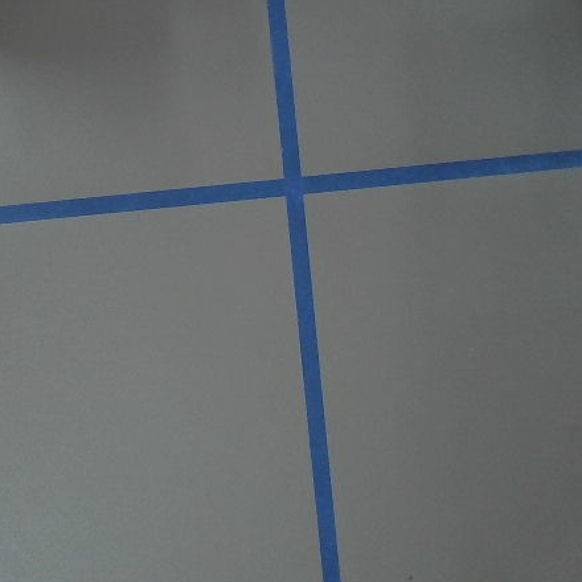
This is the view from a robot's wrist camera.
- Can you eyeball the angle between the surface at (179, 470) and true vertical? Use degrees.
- about 90 deg
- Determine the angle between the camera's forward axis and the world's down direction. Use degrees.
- about 5 deg
